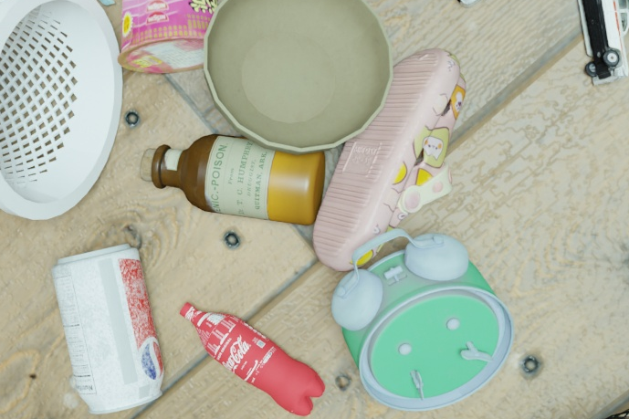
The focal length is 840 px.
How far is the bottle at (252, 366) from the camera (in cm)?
72.8
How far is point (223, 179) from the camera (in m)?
0.69
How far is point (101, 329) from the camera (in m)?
0.70
